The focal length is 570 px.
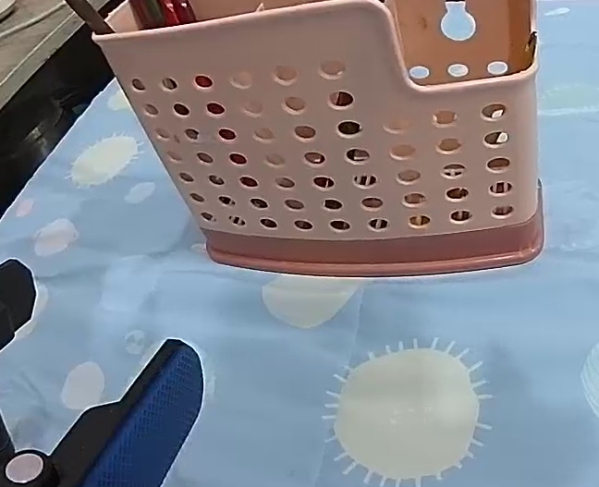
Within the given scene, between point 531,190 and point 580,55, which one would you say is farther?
point 580,55

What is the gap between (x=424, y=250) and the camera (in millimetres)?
271

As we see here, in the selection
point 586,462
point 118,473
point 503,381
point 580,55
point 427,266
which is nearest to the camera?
point 118,473

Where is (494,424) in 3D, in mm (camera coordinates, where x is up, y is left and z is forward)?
(-76, -76, 217)

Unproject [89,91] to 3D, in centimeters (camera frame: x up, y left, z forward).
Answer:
(19.6, 29.6, 73.2)

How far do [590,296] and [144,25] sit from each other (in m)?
0.25

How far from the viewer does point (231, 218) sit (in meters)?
0.30

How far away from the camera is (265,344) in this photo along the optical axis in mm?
279

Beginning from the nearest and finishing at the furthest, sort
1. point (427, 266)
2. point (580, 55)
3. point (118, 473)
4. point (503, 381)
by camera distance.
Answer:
point (118, 473) → point (503, 381) → point (427, 266) → point (580, 55)

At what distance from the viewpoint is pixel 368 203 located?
257mm

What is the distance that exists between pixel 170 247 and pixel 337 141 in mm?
157

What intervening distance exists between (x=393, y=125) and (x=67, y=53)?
0.63 meters

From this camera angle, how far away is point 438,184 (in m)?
0.24

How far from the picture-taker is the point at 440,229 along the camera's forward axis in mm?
259

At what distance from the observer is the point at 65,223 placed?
0.40m

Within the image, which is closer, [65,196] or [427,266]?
[427,266]

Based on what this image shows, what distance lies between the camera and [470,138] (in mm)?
216

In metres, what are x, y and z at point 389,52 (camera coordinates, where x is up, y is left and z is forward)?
(0.067, -0.030, 0.191)

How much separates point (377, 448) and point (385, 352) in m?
0.05

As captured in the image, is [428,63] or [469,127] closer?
[469,127]

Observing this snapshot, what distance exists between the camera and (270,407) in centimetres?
25.7

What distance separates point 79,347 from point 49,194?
0.549 ft
